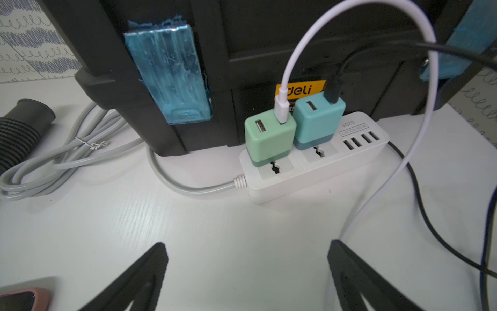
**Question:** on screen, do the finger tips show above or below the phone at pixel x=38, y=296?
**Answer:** above

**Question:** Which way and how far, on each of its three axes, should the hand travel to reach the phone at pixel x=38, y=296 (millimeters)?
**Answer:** 175 mm to the left; 79 mm down; 16 mm forward

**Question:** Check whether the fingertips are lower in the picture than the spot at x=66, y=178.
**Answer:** yes

